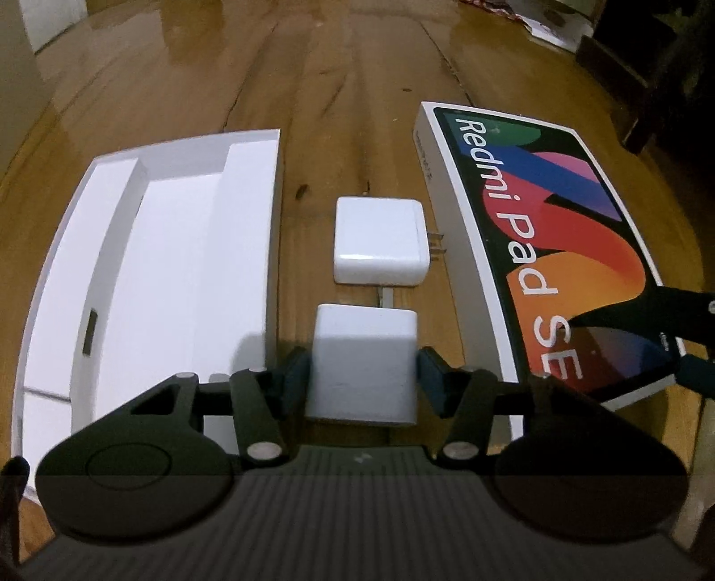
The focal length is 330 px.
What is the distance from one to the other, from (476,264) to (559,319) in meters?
0.057

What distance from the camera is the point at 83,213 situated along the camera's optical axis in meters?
0.177

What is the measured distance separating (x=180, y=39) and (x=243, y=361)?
0.611m

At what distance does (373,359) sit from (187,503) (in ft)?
0.355

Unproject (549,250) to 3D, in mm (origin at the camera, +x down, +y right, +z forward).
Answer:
(-17, 116, 182)

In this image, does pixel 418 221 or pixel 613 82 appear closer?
pixel 418 221

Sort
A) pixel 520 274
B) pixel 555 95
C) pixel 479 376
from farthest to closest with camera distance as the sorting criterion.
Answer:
pixel 555 95, pixel 520 274, pixel 479 376

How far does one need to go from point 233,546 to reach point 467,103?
0.414 meters

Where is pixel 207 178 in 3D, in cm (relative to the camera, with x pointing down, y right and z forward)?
(-8.0, -12.2, 23.6)

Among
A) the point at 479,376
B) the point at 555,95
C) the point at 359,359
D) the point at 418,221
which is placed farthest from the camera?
the point at 555,95

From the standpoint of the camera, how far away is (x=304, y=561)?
0.111 feet

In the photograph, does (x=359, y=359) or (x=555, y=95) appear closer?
(x=359, y=359)

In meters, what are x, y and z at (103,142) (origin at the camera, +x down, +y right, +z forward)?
(-0.151, -0.286, 0.263)

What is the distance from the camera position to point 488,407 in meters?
0.077

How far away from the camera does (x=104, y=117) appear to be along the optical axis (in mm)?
290

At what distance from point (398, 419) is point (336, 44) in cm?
48.4

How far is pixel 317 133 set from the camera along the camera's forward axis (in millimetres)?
278

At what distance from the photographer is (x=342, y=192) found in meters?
0.243

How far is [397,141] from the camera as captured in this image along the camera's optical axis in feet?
0.925

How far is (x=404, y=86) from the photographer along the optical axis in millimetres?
342

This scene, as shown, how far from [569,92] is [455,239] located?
491mm

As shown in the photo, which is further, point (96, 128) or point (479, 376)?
point (96, 128)

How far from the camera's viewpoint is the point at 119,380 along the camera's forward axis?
0.154 metres
